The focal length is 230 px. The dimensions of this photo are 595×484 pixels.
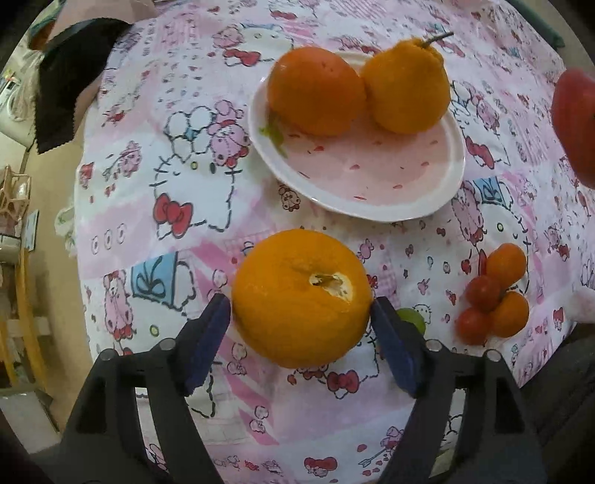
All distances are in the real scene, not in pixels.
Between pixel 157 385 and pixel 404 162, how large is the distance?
0.224 m

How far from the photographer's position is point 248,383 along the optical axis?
0.141m

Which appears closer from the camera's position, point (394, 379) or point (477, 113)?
point (394, 379)

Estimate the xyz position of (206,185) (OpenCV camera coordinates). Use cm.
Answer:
(-7.6, -4.3, 17.4)

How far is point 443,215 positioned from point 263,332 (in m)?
0.173

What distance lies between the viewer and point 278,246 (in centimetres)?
11.5

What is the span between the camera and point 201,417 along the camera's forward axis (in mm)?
133

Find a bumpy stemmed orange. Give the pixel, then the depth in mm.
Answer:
(407, 86), 126 mm

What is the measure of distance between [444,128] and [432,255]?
12.9 cm

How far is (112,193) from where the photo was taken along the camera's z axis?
0.552 feet

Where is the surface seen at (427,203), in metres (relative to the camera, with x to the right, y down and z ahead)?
(0.095, -0.026, 0.151)

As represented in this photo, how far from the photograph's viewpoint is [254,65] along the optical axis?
0.203 m

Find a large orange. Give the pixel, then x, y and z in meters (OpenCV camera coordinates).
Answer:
(301,296), at (0.001, 0.026, 0.101)

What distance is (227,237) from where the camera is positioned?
16.0cm

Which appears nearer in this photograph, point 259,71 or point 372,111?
point 372,111

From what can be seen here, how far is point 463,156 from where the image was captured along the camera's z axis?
0.159m

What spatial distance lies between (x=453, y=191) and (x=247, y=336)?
0.178 m

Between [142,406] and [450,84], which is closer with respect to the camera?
[142,406]

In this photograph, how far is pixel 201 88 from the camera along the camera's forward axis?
19.4 centimetres
